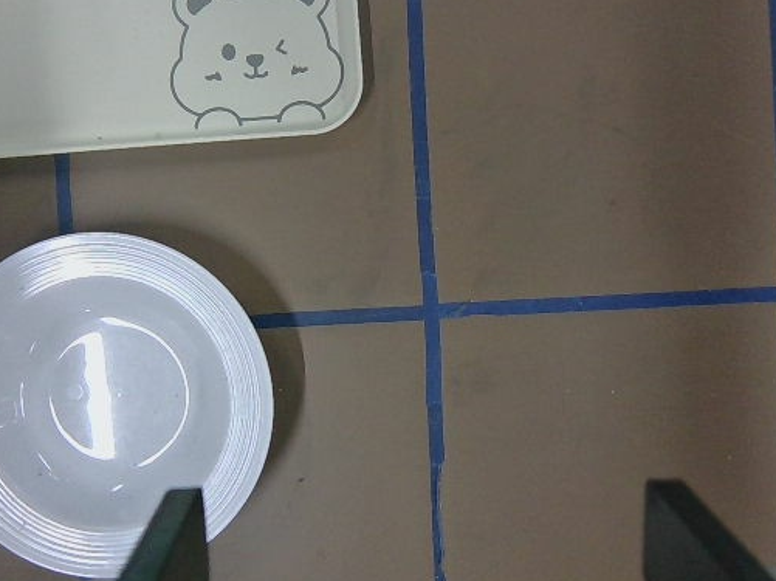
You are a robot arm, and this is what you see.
Does reaching the round plate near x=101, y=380 mean moving the hand left or right?
Answer: Hmm, left.
Would the hand remain short of the round plate following a 48 centimetres forward move along its axis?
Answer: nope
